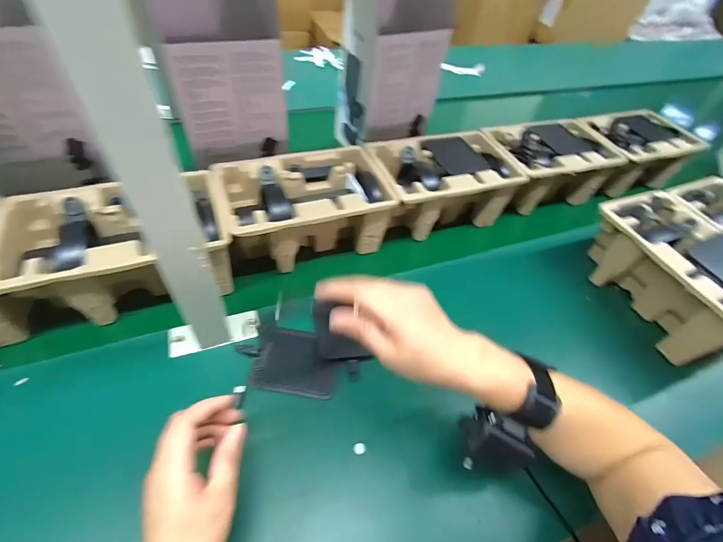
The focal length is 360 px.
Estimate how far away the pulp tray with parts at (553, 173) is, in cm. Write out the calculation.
Endpoints: (481, 130), (626, 163)
Physical size ≈ 27.9 cm
Size in pixels = √((626 − 481)² + (163 − 130)²) = 149 px
Depth = focal length × physical size / size in pixels = 360 × 27.9 / 149 = 67.4 cm
